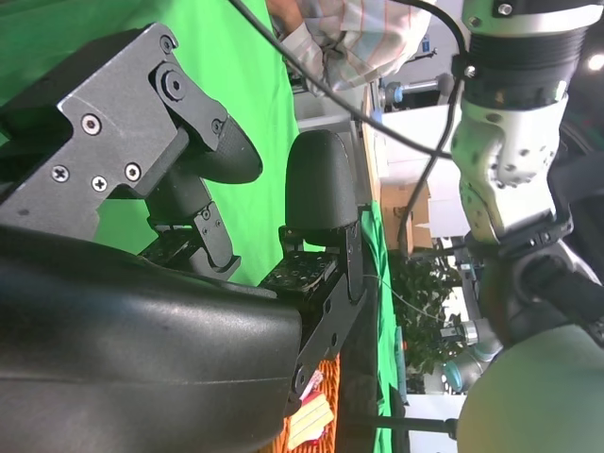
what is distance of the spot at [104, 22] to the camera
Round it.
About 26 cm.
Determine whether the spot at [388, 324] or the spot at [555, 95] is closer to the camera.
The spot at [555, 95].
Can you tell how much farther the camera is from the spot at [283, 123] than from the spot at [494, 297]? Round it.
About 31 cm.
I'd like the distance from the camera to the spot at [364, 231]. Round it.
About 119 cm.
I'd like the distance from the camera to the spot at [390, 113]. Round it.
About 214 cm.
